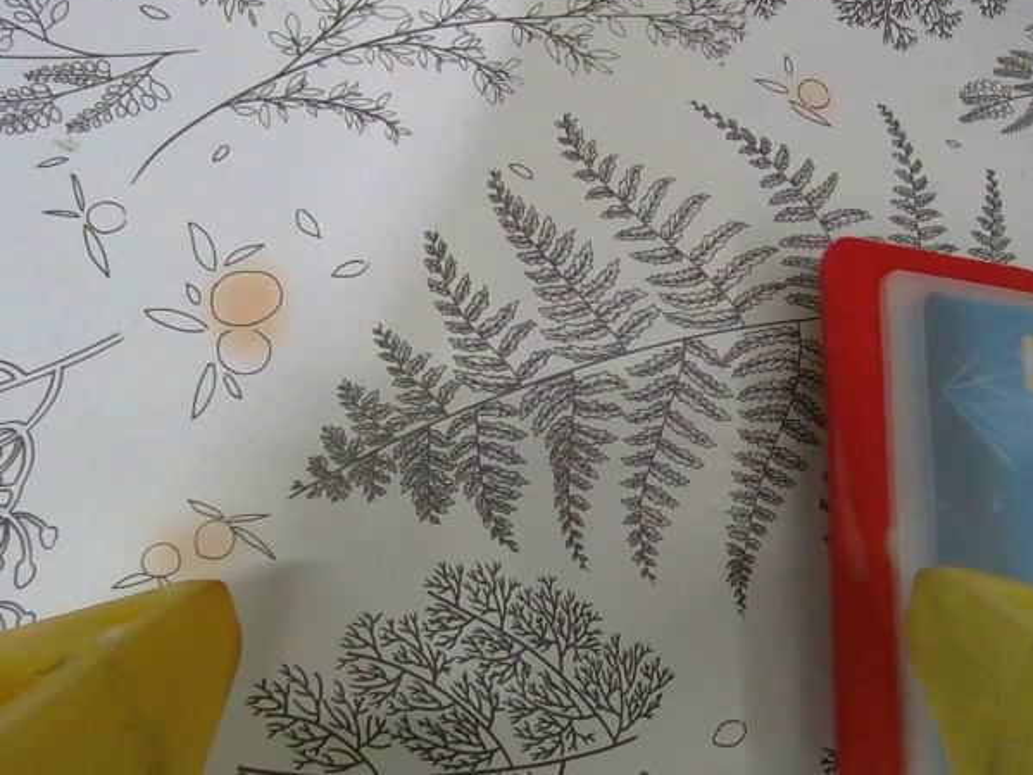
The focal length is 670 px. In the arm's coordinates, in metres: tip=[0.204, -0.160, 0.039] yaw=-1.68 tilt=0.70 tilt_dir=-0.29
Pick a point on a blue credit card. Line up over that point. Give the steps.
Blue credit card: pixel (1013, 370)
Spot straight below the gripper: (546, 589)
Offset right in the picture ≈ 0.078 m
Offset up in the picture ≈ 0.037 m
Picture right, in the arm's axes = (cos(yaw), sin(yaw)) = (cos(-1.68), sin(-1.68)) = (-0.109, -0.994)
Picture up, in the arm's axes = (-sin(yaw), cos(yaw)) = (0.994, -0.109)
Move = offset right · picture right + offset up · picture up = 0.078 · (-0.109, -0.994) + 0.037 · (0.994, -0.109) = (0.028, -0.082) m
Target = tip + move = (0.204, -0.160) + (0.028, -0.082) = (0.232, -0.242) m
Length of the move = √(0.028² + (-0.082)²) = 0.087 m
Already lined up (within 0.02 m)? 0.087 ≥ 0.02, so no
